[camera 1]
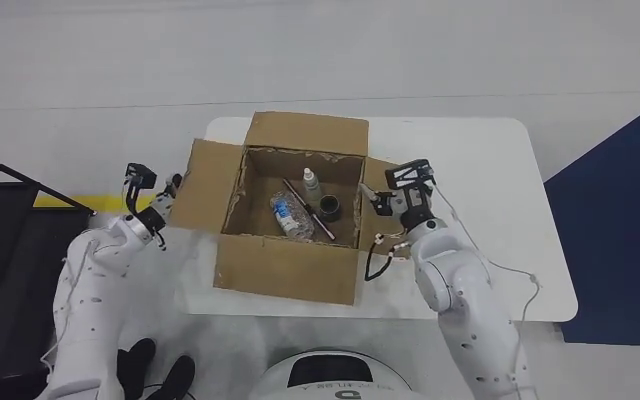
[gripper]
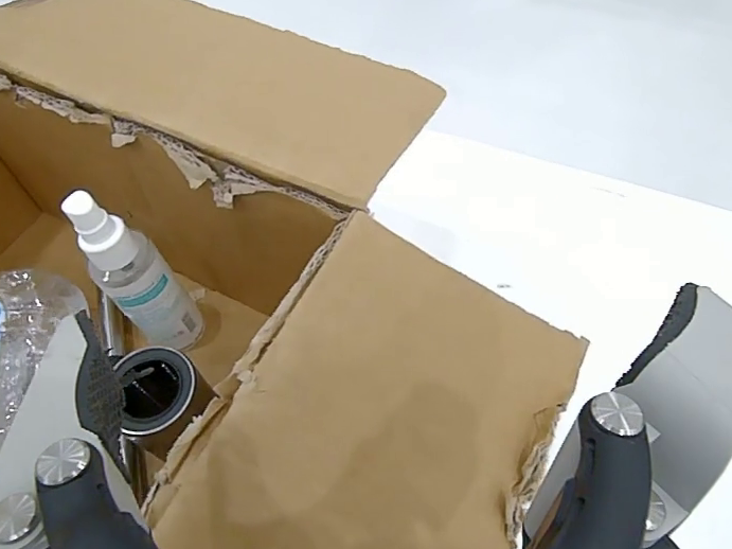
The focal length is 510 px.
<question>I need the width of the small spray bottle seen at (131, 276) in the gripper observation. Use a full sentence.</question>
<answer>The real-world width of the small spray bottle seen at (131, 276) in the gripper observation is close to 39 mm.</answer>
